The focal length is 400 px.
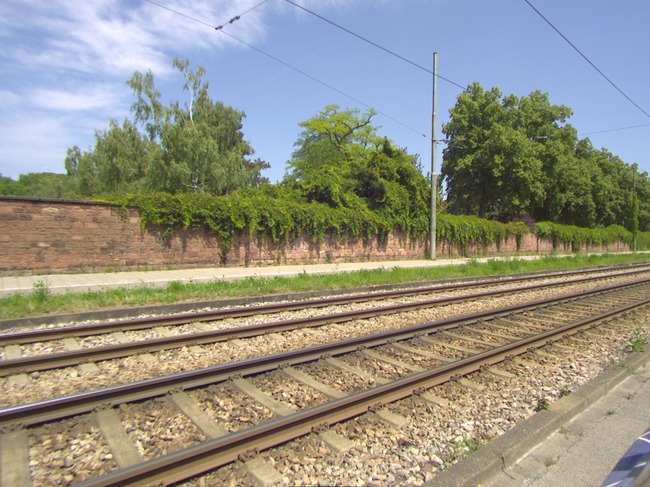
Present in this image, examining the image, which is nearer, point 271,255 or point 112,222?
point 112,222

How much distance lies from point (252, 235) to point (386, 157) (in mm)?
9822

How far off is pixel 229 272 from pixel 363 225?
8.31m

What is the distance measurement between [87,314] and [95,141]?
37340 millimetres

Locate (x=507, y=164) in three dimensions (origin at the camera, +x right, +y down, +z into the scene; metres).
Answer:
(16.84, -7.00, 37.07)

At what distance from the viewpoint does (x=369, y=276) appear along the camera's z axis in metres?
12.1

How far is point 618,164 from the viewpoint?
5928cm

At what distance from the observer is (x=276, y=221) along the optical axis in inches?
631

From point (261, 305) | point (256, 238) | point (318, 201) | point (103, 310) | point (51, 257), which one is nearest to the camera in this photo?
point (103, 310)

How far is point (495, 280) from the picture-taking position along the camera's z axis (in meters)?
14.1

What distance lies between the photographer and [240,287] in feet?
31.2

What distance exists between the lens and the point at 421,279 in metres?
13.0

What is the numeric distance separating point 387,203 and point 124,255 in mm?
12695

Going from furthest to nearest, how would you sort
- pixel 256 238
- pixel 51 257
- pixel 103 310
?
pixel 256 238 > pixel 51 257 > pixel 103 310

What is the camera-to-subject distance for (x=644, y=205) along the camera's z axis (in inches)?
2617

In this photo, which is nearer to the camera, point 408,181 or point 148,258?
point 148,258

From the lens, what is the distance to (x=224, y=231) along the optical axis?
577 inches

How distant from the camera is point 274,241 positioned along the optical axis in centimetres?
1621

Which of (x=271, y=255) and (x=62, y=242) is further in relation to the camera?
(x=271, y=255)

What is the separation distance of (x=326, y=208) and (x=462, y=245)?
12.4 m

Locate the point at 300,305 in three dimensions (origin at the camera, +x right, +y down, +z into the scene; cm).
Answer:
(-52, 129, 879)

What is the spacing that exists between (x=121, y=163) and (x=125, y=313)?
3392 cm

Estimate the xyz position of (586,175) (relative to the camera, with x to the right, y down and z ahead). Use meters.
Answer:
(28.28, -7.09, 43.34)
